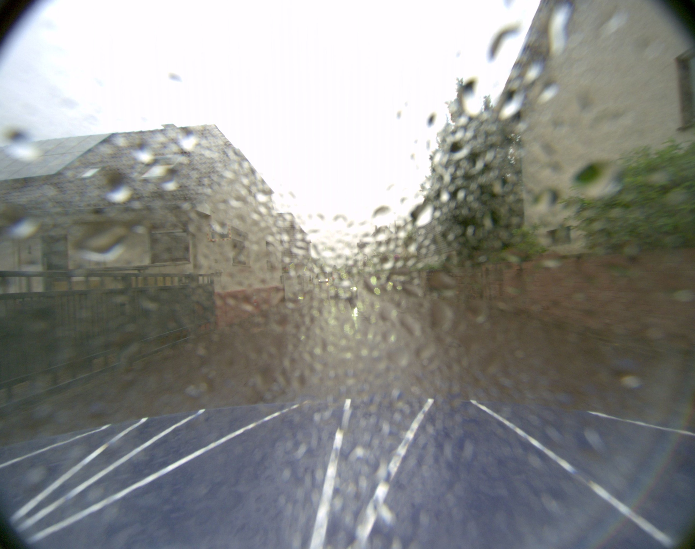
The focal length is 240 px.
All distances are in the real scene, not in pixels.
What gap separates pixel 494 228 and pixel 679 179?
4703mm

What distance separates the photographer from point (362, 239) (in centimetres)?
5277

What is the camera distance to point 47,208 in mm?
7037

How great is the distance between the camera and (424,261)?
18.4 m

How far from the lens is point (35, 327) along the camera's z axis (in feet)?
10.2

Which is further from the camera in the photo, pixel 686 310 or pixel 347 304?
pixel 347 304

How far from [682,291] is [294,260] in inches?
985

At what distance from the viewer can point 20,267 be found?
755 centimetres

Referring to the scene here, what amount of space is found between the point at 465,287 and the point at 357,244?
4971 cm

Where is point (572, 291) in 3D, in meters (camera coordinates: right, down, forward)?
(4.55, 0.28, 4.95)

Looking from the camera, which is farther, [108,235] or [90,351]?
[108,235]

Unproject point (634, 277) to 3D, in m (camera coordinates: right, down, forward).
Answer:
(4.56, 0.01, 3.90)

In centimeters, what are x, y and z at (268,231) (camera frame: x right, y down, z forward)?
(-413, -235, 1251)

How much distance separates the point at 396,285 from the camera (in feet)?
84.3

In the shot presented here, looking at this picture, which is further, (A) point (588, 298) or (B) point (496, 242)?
(B) point (496, 242)

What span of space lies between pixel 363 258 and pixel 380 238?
550 centimetres

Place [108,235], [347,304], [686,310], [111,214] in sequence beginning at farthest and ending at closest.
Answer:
[347,304] > [108,235] > [111,214] > [686,310]

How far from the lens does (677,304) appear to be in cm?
338

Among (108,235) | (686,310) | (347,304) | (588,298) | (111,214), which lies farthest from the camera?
(347,304)

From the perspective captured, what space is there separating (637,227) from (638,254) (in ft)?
1.61

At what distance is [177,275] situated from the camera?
7240 mm

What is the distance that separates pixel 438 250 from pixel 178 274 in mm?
13523

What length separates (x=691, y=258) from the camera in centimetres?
324
